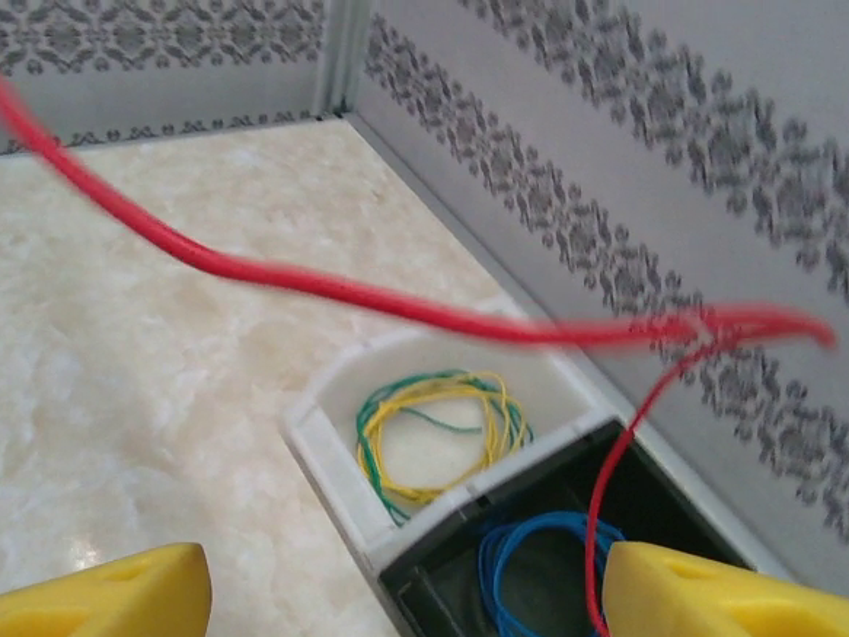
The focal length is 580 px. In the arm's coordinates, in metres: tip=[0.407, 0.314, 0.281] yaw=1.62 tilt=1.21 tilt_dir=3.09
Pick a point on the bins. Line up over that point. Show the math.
Bins: pixel (321, 443)
Spot straight below the gripper: below the image
Offset right in the image ≈ 0.000 m
Offset up in the image ≈ 0.168 m
Image right, in the arm's axes = (cos(yaw), sin(yaw)) = (cos(1.62), sin(1.62)) = (-0.049, 0.999)
Image up, in the arm's axes = (-sin(yaw), cos(yaw)) = (-0.999, -0.049)
Move = offset right × image right + offset up × image up = 0.000 × (-0.049, 0.999) + 0.168 × (-0.999, -0.049) = (-0.168, -0.008) m
Target = tip + move = (0.407, 0.314) + (-0.168, -0.008) = (0.239, 0.306) m
Distance to move = √((-0.168)² + (-0.008)²) = 0.168 m
Lined up before moving (within 0.02 m)? 0.168 ≥ 0.02, so no
